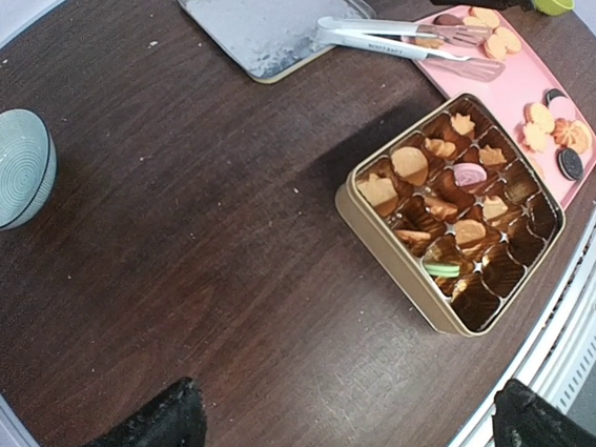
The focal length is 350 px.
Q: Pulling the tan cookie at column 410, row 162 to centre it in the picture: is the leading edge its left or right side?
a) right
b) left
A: b
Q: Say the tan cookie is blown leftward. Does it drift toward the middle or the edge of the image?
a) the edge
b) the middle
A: b
